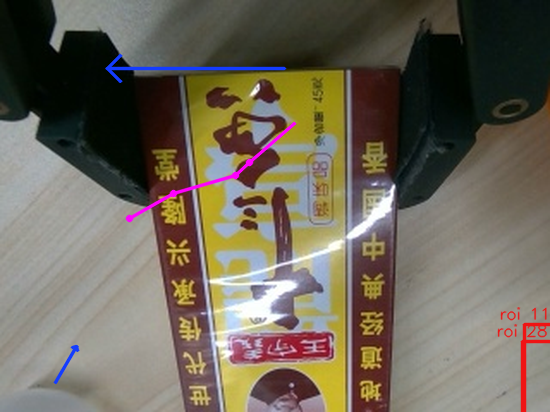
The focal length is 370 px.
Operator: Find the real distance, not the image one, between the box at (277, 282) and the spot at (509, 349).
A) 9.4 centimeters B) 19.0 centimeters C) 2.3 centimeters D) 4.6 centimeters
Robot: A)
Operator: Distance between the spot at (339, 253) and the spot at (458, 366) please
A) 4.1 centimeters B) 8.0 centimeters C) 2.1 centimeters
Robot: B)
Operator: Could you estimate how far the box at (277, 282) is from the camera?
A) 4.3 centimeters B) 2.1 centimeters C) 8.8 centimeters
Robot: C)
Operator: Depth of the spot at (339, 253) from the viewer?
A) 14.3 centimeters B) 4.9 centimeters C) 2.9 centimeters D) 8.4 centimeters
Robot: D)
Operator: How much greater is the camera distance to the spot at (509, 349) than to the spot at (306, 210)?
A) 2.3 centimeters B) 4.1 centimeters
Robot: B)
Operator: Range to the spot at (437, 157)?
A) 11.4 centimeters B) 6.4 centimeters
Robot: B)
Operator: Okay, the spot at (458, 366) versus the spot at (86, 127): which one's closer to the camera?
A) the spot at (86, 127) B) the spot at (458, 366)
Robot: A)
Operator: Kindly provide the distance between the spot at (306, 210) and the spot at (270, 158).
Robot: 1.4 centimeters
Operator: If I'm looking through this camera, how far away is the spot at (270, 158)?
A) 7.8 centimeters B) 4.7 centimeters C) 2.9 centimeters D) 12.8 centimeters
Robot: A)
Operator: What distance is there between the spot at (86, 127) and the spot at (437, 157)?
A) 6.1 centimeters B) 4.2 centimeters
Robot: A)
